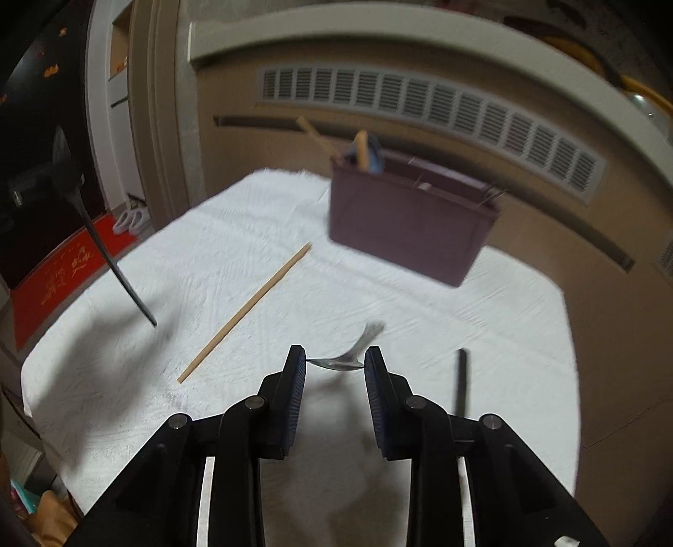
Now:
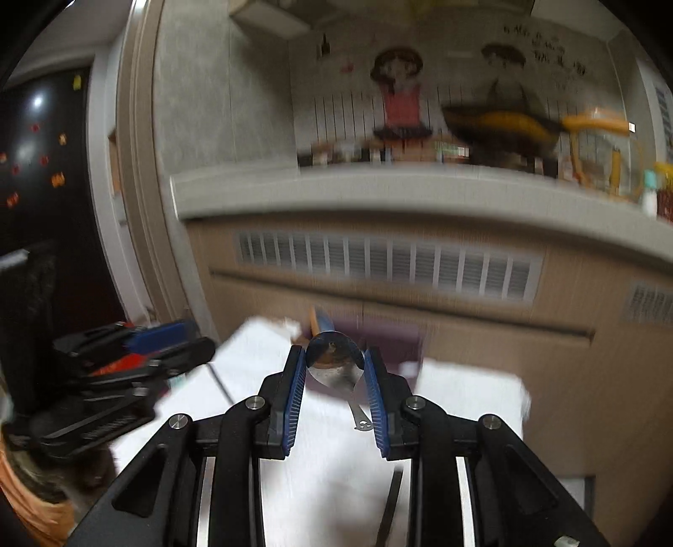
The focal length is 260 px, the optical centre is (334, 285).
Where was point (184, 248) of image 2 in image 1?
[188, 96]
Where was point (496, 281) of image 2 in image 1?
[561, 167]
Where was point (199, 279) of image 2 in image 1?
[198, 133]
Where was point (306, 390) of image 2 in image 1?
[330, 240]
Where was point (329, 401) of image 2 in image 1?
[362, 255]
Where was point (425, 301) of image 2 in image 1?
[486, 164]
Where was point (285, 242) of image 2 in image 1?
[326, 76]
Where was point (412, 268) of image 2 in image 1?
[478, 124]
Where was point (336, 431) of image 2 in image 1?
[376, 292]
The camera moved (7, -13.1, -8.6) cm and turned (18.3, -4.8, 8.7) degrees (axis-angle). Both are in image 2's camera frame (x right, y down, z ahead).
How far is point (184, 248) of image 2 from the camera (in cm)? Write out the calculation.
In image 1: (188, 96)
Lens distortion: too large to triangulate
Depth by eye ≈ 63.3 cm
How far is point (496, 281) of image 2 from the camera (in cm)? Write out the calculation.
In image 1: (561, 167)
Lens distortion: too large to triangulate
Depth by eye ≈ 33.2 cm
